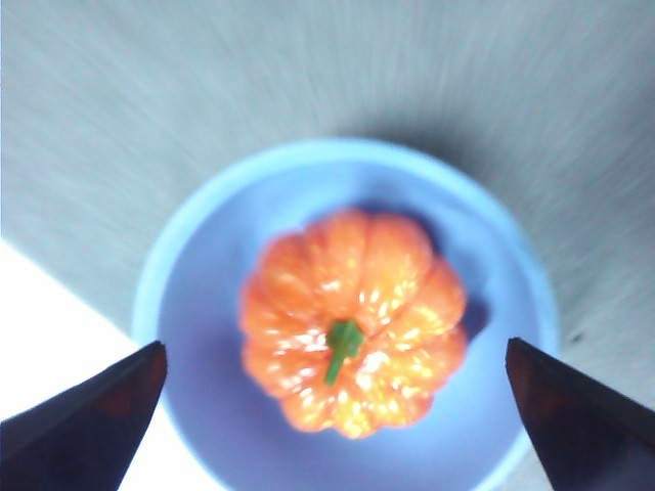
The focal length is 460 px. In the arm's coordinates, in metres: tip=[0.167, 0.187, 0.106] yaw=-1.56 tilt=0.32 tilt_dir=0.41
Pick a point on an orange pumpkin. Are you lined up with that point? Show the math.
Orange pumpkin: at (353, 307)
Going straight down, the gripper lands at: (348, 329)
Error right in the image ~ 0.002 m
Error up in the image ~ 0.008 m
Image right, in the arm's axes = (cos(yaw), sin(yaw)) = (cos(-1.56), sin(-1.56)) = (0.011, -1.000)
Image up, in the arm's axes = (-sin(yaw), cos(yaw)) = (1.000, 0.011)
Move = error right * image right + error up * image up = 0.002 * (0.011, -1.000) + 0.008 * (1.000, 0.011) = (0.008, -0.002) m
New position = tip + move = (0.167, 0.187) + (0.008, -0.002) = (0.175, 0.185) m
Length of the move = sqrt(0.008**2 + (-0.002)**2) = 0.008 m
Lined up (within 0.02 m)? 0.008 < 0.02, so yes
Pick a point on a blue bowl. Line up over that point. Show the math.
Blue bowl: at (469, 442)
Going straight down, the gripper lands at: (348, 329)
Error right in the image ~ 0.045 m
Error up in the image ~ -0.046 m
Image right, in the arm's axes = (cos(yaw), sin(yaw)) = (cos(-1.56), sin(-1.56)) = (0.011, -1.000)
Image up, in the arm's axes = (-sin(yaw), cos(yaw)) = (1.000, 0.011)
Move = error right * image right + error up * image up = 0.045 * (0.011, -1.000) + (-0.046) * (1.000, 0.011) = (-0.046, -0.046) m
New position = tip + move = (0.167, 0.187) + (-0.046, -0.046) = (0.121, 0.141) m
Length of the move = sqrt((-0.046)**2 + (-0.046)**2) = 0.065 m
Lined up before the move (within 0.02 m)? 0.065 >= 0.02, so no
